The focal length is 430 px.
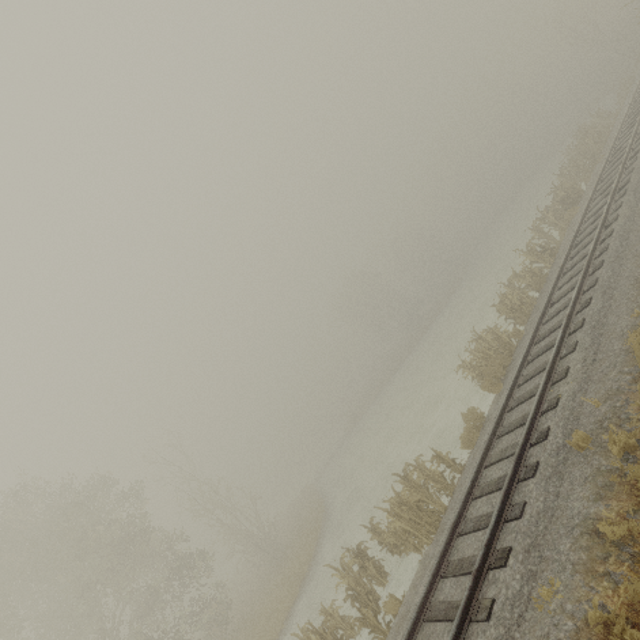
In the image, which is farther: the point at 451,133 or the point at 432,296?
the point at 451,133

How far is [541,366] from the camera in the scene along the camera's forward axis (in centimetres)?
1218

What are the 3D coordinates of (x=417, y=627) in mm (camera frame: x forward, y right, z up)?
(8065, 1906, -6006)

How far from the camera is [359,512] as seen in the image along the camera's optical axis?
22.1 m

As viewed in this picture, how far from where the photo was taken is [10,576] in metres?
20.7

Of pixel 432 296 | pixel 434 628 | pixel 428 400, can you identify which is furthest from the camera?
pixel 432 296

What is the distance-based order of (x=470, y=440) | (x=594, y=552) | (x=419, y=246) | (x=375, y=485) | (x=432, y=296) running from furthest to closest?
1. (x=432, y=296)
2. (x=419, y=246)
3. (x=375, y=485)
4. (x=470, y=440)
5. (x=594, y=552)

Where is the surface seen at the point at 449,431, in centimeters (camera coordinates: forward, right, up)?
(1890, 552, -492)

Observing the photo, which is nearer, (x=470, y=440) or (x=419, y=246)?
(x=470, y=440)

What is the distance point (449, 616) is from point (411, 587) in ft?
8.81

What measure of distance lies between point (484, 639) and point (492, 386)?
9.03m

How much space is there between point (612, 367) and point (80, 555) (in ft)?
78.4

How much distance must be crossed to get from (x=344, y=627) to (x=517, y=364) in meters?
9.59

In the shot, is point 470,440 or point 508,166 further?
point 508,166

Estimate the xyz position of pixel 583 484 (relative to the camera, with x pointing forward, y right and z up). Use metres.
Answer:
(7.48, 4.41, -2.82)

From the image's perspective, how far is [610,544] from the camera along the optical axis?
20.7 ft

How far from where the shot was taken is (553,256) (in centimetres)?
2065

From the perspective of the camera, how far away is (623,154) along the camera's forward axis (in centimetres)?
2156

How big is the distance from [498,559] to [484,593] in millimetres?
629

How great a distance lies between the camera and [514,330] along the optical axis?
16.9m

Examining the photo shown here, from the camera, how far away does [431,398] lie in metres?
26.5
